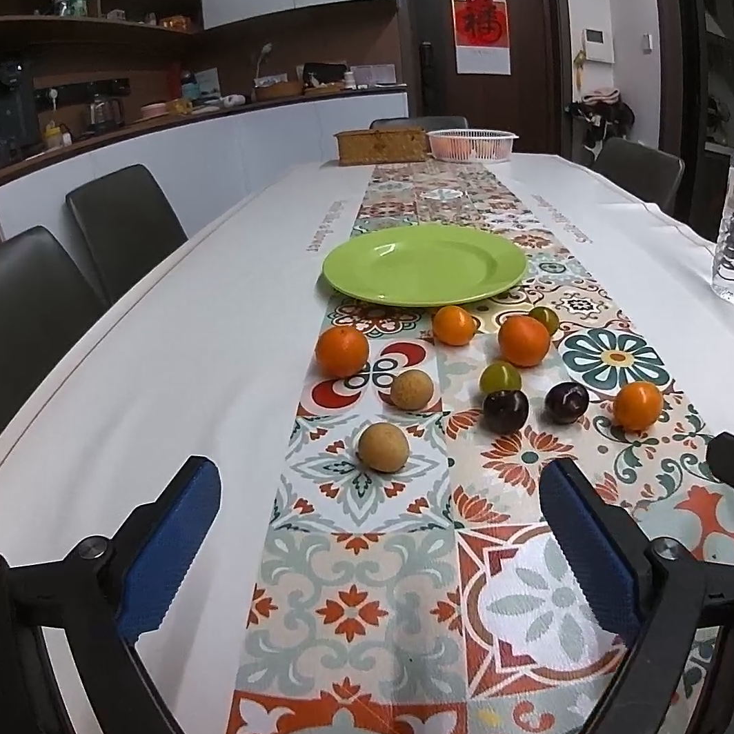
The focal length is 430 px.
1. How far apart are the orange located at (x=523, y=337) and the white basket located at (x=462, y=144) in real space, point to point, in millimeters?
942
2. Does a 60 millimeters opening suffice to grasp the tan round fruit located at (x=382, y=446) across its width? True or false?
true
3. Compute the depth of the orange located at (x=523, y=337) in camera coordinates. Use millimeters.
288
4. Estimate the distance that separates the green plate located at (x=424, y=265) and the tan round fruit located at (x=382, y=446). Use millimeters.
277
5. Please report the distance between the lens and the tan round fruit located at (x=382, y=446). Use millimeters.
226
